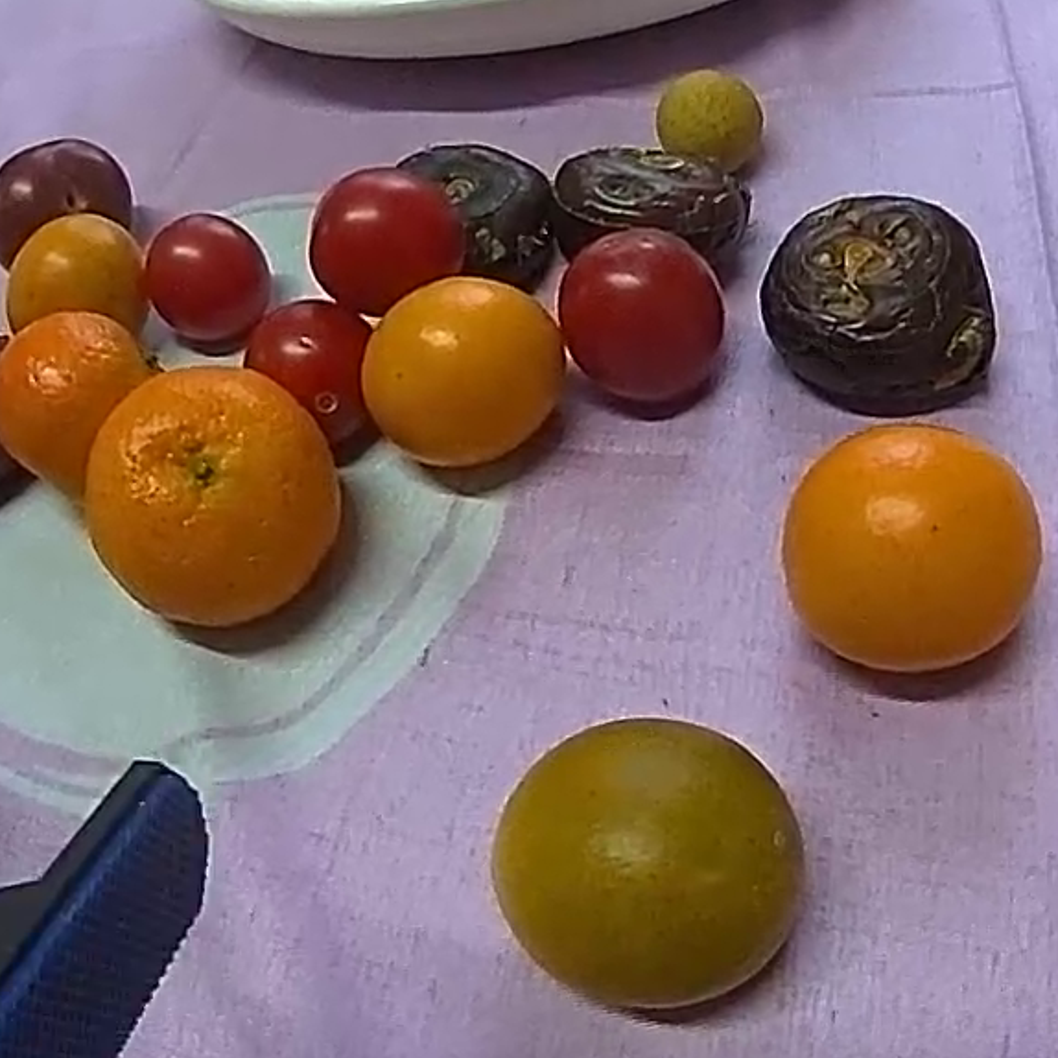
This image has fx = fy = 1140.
### If I push the small orange fruit at (x=907, y=544) from its right side, will it move away from the centre or toward the centre of the photo?
(a) toward the centre
(b) away from the centre
a

### In a horizontally mirrored copy of this shot, the small orange fruit at (x=907, y=544) sits on which side of the yellow-green tomato at (x=649, y=863), right or left?
(a) left
(b) right
a

